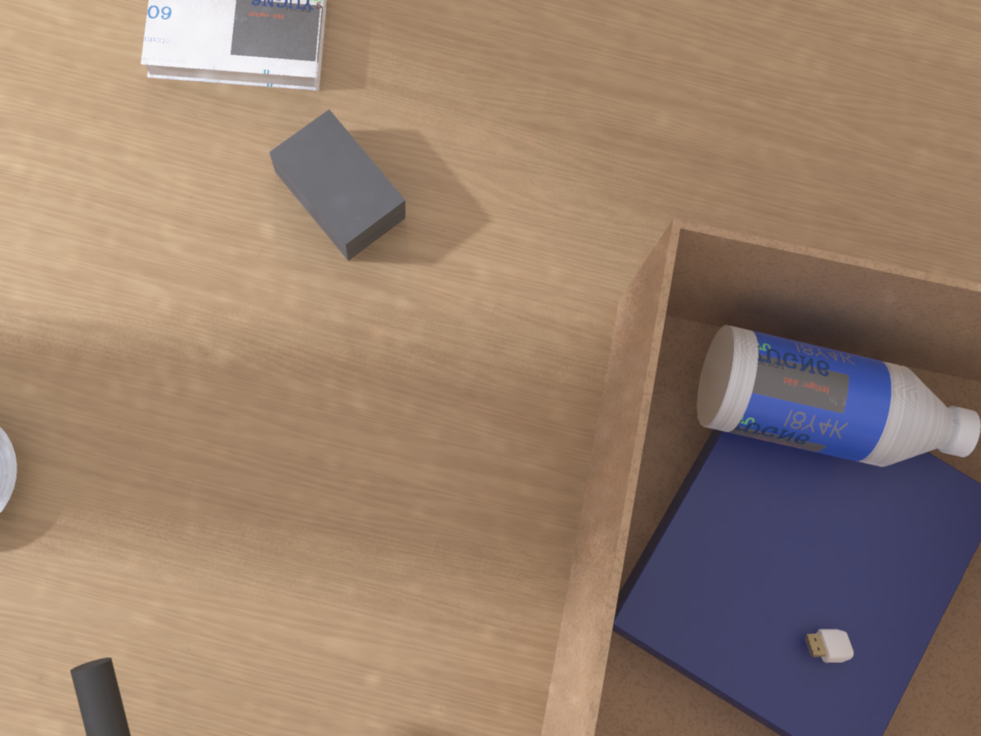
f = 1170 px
Query: i need the depth for the block seen at (338, 184)
Result: 78.0 centimeters.
Query: Is the bottle seen at (826, 401) more distant from the camera than 30 centimeters?
Result: Yes.
Query: The plug seen at (830, 645) closer than the surface at (754, 226)?
Result: Yes.
Query: dist the plug seen at (830, 645) to the bottle seen at (826, 401)?
Result: 15.2 centimeters.
Query: What distance is the surface at (725, 730) from the camera at?
Result: 75.5 centimeters.
Query: How far from the camera would you say the surface at (143, 160) is?
Result: 81.1 centimeters.
Query: Which one is less deep in the scene, the surface at (31, 97) or the surface at (743, 277)?
Result: The surface at (743, 277).
